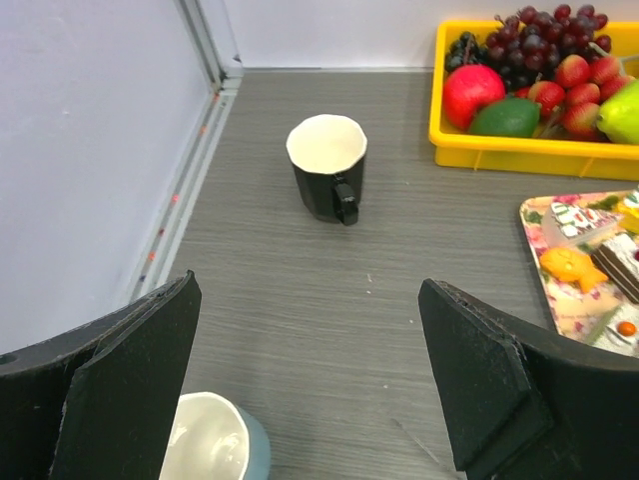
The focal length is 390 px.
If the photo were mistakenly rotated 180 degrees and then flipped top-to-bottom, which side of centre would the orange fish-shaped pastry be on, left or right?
left
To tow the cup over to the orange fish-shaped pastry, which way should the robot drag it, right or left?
right
